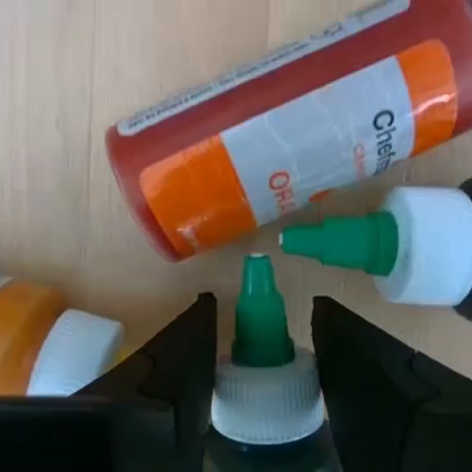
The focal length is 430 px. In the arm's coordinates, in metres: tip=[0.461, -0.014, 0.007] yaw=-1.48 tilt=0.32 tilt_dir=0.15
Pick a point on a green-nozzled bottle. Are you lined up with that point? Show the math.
Green-nozzled bottle: pixel (257, 327)
Spot straight below the gripper: (262, 314)
Error right in the picture ≈ -0.002 m
Error up in the picture ≈ 0.000 m
Picture right, in the arm's axes = (cos(yaw), sin(yaw)) = (cos(-1.48), sin(-1.48)) = (0.091, -0.996)
Picture up, in the arm's axes = (-sin(yaw), cos(yaw)) = (0.996, 0.091)
Move = error right · picture right + error up · picture up = -0.002 · (0.091, -0.996) + 0.000 · (0.996, 0.091) = (0.000, 0.002) m
New position = tip + move = (0.461, -0.014) + (0.000, 0.002) = (0.461, -0.012) m
Distance to move = √(0.000² + 0.002²) = 0.002 m
Lined up (within 0.02 m)? 0.002 < 0.02, so yes
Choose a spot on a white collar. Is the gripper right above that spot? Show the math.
White collar: pixel (430, 247)
Spot straight below the gripper: (262, 314)
Error right in the picture ≈ 0.034 m
Error up in the picture ≈ 0.018 m
Picture right, in the arm's axes = (cos(yaw), sin(yaw)) = (cos(-1.48), sin(-1.48)) = (0.091, -0.996)
Picture up, in the arm's axes = (-sin(yaw), cos(yaw)) = (0.996, 0.091)
Move = error right · picture right + error up · picture up = 0.034 · (0.091, -0.996) + 0.018 · (0.996, 0.091) = (0.021, -0.032) m
New position = tip + move = (0.461, -0.014) + (0.021, -0.032) = (0.482, -0.046) m
Distance to move = √(0.021² + (-0.032)²) = 0.038 m
Lined up (within 0.02 m)? 0.038 ≥ 0.02, so no
